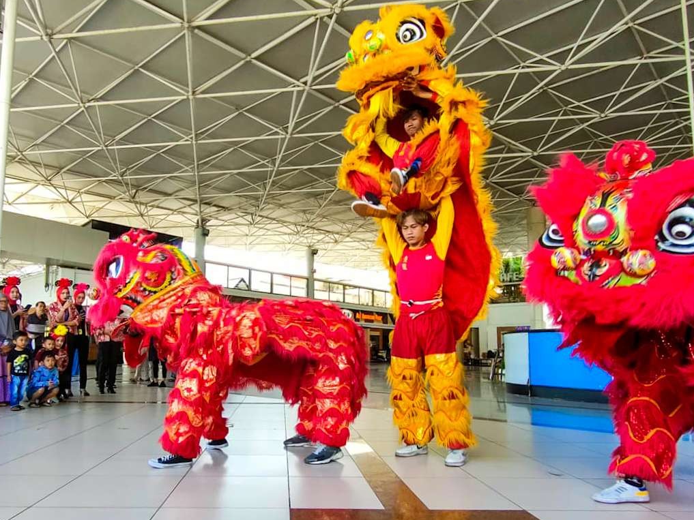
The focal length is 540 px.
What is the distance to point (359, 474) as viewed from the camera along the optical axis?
3.05 meters

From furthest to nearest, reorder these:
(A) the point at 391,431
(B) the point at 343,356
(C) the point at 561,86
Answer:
(C) the point at 561,86
(A) the point at 391,431
(B) the point at 343,356

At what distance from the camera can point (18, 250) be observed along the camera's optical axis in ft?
50.0

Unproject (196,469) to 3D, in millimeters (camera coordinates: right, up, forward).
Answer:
(-854, -1184, 2986)

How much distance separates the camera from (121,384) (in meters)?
8.96

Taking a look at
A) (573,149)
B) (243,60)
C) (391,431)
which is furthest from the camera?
(573,149)

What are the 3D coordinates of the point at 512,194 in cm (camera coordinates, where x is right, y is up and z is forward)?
(654, 265, 2232)

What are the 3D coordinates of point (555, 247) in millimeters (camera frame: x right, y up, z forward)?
(1073, 70, 2921)

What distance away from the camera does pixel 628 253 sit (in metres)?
2.59

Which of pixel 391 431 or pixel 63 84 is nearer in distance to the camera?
pixel 391 431

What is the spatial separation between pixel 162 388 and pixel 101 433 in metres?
4.35

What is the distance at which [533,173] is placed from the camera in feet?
65.5

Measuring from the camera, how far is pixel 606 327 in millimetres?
2807

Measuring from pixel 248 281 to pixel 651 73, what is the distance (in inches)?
764

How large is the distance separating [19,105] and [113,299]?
11.8 m

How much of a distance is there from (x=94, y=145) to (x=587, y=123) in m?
13.8

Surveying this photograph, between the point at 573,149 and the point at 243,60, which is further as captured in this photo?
the point at 573,149

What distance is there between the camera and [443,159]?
3.41 m

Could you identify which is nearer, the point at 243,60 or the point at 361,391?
the point at 361,391

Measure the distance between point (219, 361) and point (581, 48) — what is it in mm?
11458

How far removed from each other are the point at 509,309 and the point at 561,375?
1661 centimetres

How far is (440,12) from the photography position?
12.3 ft

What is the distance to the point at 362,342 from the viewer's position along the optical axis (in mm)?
3519
